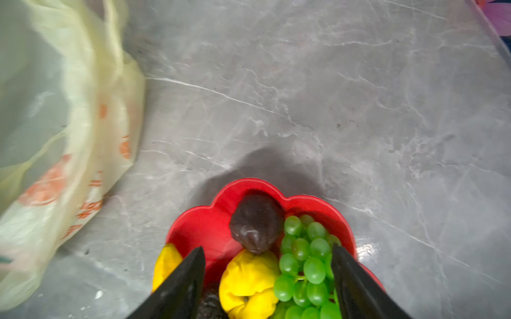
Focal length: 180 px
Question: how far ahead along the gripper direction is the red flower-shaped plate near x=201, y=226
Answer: Roughly 103 millimetres

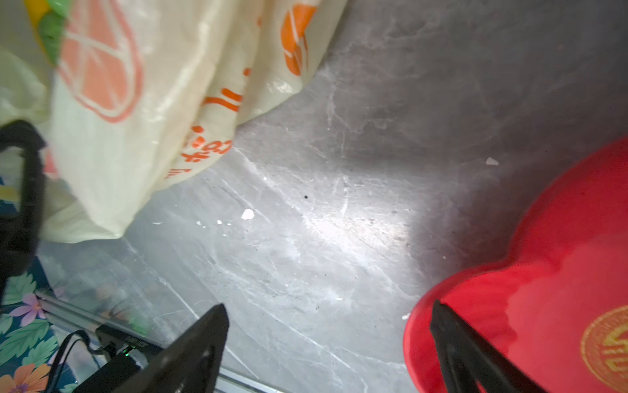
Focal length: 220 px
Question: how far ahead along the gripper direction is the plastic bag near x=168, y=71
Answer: Roughly 22 millimetres

